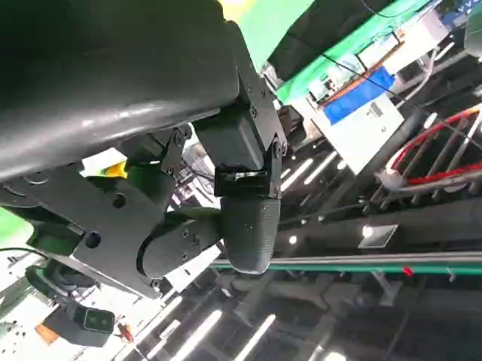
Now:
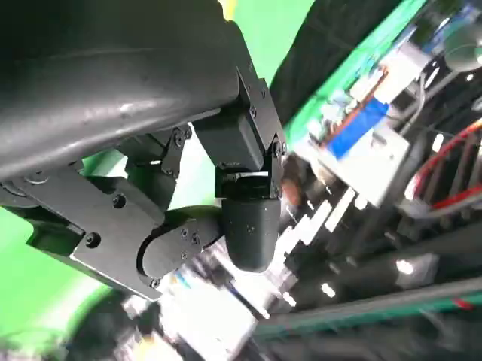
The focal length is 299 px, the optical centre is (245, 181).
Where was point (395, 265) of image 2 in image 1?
[362, 230]
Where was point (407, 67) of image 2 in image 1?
[425, 38]
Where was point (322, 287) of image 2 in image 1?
[291, 239]
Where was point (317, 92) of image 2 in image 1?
[327, 52]
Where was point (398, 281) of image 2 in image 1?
[358, 243]
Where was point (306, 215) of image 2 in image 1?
[288, 170]
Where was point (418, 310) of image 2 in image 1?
[369, 271]
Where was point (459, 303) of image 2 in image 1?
[406, 270]
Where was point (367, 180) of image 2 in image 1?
[355, 148]
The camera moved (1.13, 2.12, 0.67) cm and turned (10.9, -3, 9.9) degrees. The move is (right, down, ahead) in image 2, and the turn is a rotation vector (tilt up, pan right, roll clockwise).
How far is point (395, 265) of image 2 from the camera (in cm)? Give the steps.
Same point in image 1: (362, 230)
Lens distortion: small
Without the rotation = (362, 230) rotated by (-10.9, 3, -9.9) degrees = (399, 268)
Shift in x = 399 − 395 = 4 px, too small to triangulate
Estimated depth ≈ 378.3 cm
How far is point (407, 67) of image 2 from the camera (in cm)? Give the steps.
Same point in image 1: (425, 38)
Lens distortion: small
Without the rotation = (425, 38) rotated by (-10.9, 3, -9.9) degrees = (410, 72)
Shift in y = 72 − 67 = 5 px, too small to triangulate
Estimated depth ≈ 189.2 cm
